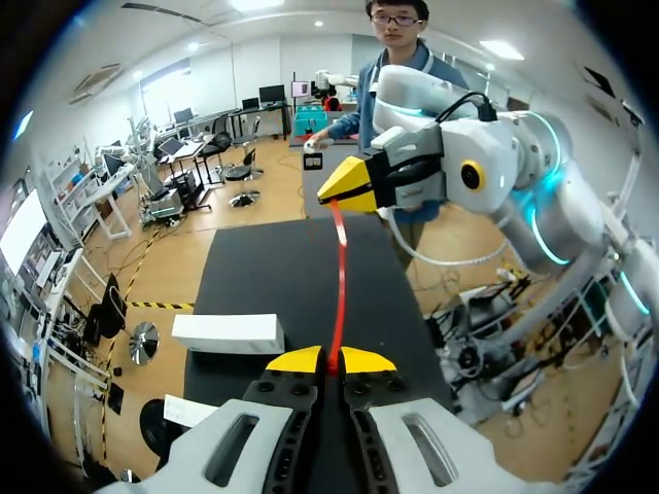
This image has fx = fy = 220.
Prompt: Does point (292, 171) lie farther from the camera than the black table at pixel (257, 267)?
[1] Yes [2] No
Response: 1

Prompt: Next, the distance between point (292, 171) and the black table at pixel (257, 267).
[1] 4.97 metres [2] 2.60 metres
Response: 2

Prompt: Estimate, in the real 3D scene, the distance from point (243, 124) to point (316, 307).
[1] 5.03 metres [2] 8.80 metres
Response: 1

Prompt: Which sits further from the lens, point (316, 307) or point (180, 181)?
[1] point (316, 307) [2] point (180, 181)
Response: 2

Prompt: At what distance from the camera does point (176, 379) appear?
[1] 2.02 metres [2] 1.00 metres
Response: 2

